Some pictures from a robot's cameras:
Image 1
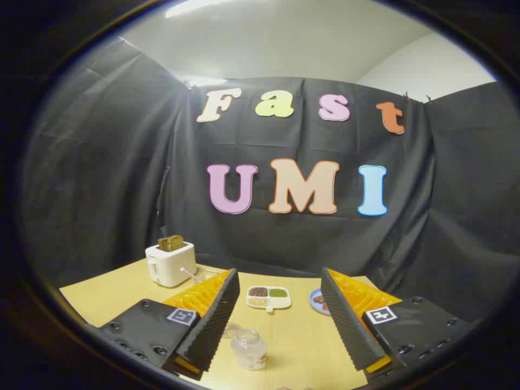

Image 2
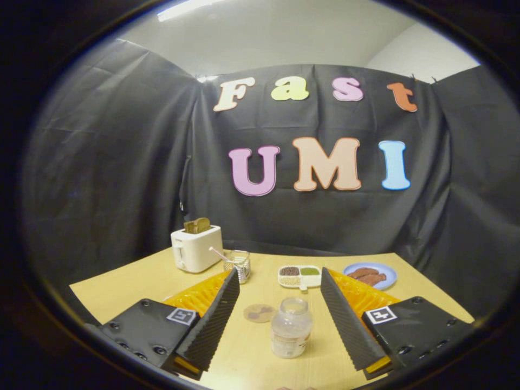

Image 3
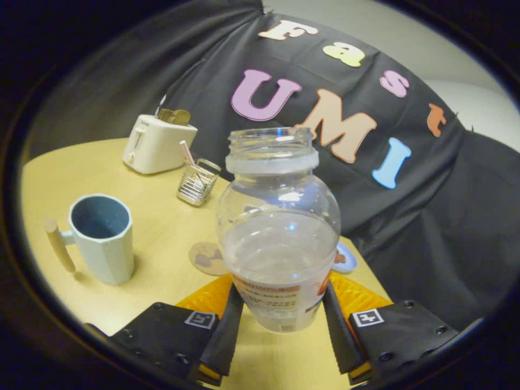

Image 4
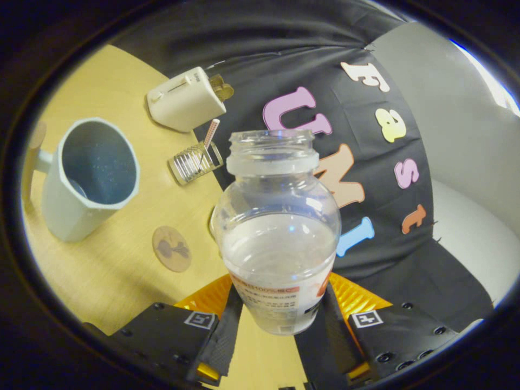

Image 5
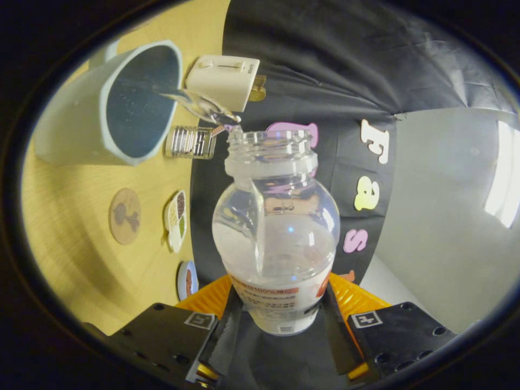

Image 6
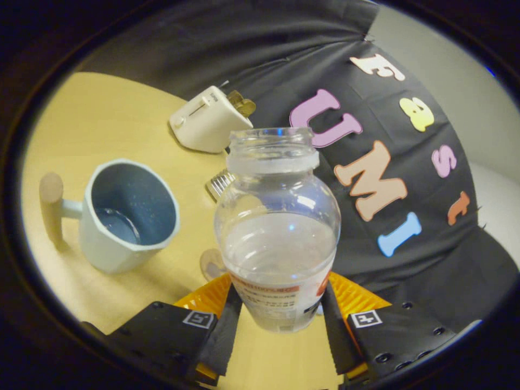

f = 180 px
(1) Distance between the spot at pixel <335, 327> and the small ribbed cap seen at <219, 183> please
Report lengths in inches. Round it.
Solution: 14 inches.
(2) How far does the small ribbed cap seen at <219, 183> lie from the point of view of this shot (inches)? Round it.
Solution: 15 inches.
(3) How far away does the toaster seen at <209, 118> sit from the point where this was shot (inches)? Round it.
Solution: 14 inches.
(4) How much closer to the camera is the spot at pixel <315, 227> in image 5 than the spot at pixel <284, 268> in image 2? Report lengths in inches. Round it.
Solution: 19 inches.
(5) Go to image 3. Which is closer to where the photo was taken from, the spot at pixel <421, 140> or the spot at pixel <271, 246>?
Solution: The spot at pixel <271, 246>.
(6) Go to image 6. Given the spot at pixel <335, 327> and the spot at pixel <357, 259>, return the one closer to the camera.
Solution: The spot at pixel <335, 327>.
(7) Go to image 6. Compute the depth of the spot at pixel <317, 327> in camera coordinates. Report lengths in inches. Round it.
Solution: 12 inches.
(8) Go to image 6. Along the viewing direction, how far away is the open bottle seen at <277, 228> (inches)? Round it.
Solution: 3 inches.
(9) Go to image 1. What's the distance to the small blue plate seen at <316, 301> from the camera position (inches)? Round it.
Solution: 19 inches.
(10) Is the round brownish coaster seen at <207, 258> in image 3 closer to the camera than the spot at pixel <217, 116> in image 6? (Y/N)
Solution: Y.
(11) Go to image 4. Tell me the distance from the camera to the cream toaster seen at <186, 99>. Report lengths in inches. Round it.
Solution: 12 inches.
